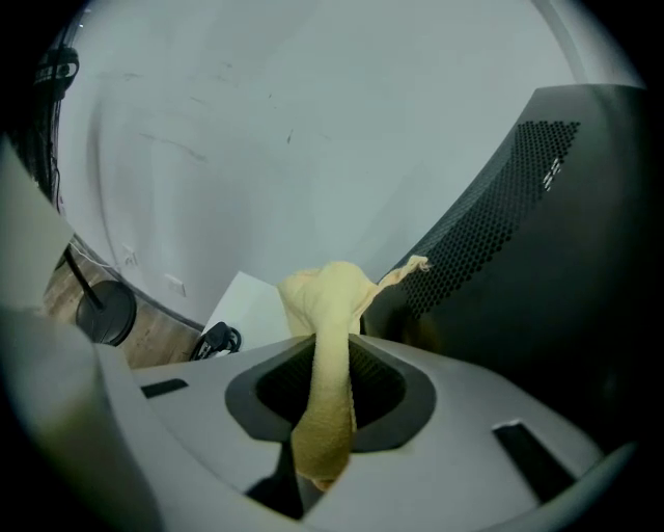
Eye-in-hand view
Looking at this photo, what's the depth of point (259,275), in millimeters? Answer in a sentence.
The depth at point (259,275) is 424 millimeters.

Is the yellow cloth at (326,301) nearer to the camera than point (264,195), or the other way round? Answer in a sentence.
Looking at point (264,195) and the yellow cloth at (326,301), what sits nearer the lens is the yellow cloth at (326,301).

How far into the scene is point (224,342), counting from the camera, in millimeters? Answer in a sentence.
Point (224,342) sits 163 millimeters from the camera.

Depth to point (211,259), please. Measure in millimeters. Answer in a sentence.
The range from the camera to point (211,259) is 398 millimeters.

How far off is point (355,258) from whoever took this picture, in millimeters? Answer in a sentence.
Looking through the camera, point (355,258) is about 397 millimeters away.

